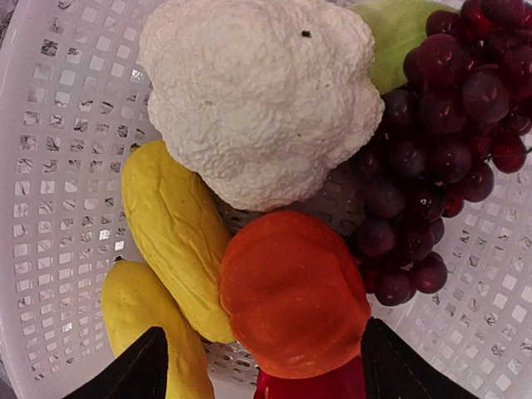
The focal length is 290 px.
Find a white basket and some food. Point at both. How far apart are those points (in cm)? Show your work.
White basket: at (75, 93), depth ≈ 10.8 cm
Food: at (181, 236), depth ≈ 13.2 cm
Offset across the image ≈ 8.2 cm
Depth offset = 13.2 - 10.8 = 2.4 cm
Straight-line distance = sqrt(offset across the image^2 + depth offset^2) = sqrt(8.2^2 + 2.4^2) = 8.5 cm
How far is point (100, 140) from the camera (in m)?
0.133
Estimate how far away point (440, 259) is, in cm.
12.9
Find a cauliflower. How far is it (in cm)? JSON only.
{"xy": [264, 99], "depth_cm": 9.3}
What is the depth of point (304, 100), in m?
0.093
